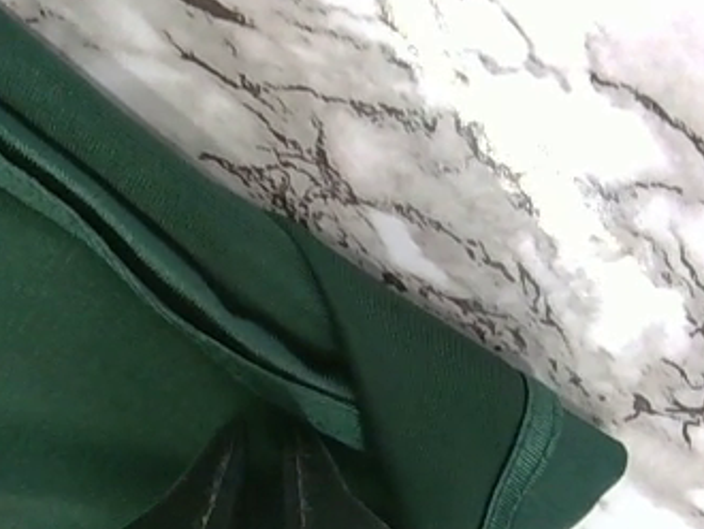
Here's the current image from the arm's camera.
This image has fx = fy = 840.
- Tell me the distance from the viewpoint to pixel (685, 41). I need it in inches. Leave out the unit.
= 5.4
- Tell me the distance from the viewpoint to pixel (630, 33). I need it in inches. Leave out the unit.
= 5.3
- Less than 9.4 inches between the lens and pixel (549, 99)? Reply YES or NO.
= YES
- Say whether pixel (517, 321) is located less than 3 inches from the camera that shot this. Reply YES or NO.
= NO
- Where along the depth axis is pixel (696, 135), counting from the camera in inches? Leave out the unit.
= 5.6
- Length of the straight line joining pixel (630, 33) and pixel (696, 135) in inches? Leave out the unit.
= 0.8
